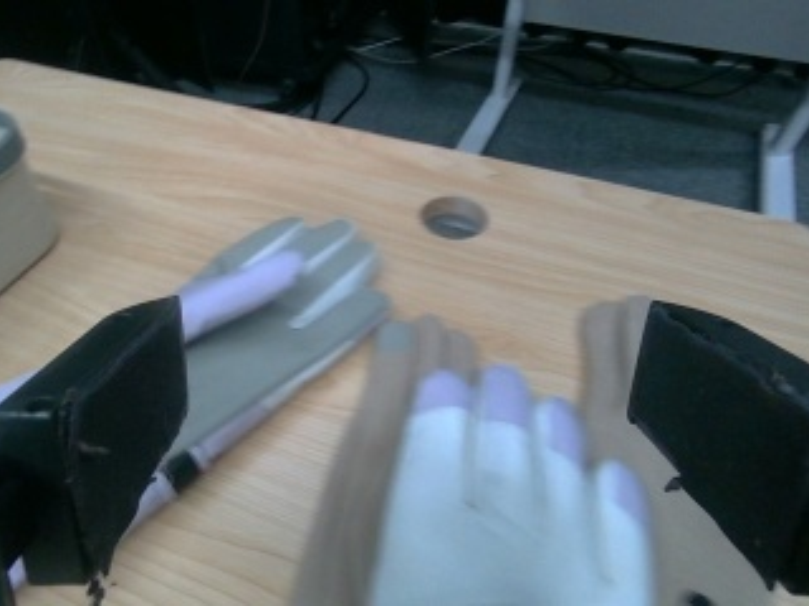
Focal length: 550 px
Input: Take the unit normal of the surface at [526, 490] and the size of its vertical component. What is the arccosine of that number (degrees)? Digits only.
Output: 18
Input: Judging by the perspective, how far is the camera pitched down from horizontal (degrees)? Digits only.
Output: 48
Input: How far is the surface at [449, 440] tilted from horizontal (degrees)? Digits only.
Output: 5
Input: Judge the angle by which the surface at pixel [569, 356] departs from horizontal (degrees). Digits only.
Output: 0
